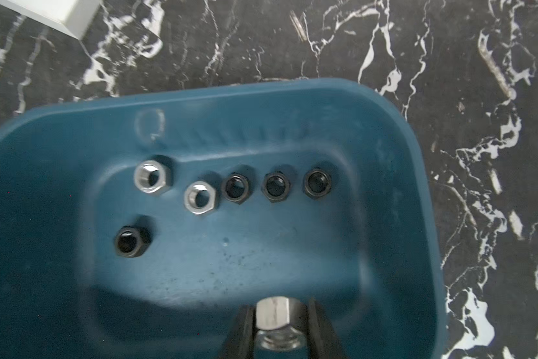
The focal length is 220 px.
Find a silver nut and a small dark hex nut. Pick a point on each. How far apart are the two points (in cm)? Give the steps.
Silver nut: at (280, 312), depth ≈ 7.9 cm
Small dark hex nut: at (131, 242), depth ≈ 16.7 cm
Offset across the image ≈ 11.5 cm
Depth offset = 16.7 - 7.9 = 8.8 cm
Total distance = √(offset across the image² + depth offset²) = √(11.5² + 8.8²) = 14.5 cm
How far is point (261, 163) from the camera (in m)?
0.178
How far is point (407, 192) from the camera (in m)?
0.122
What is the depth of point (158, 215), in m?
0.174
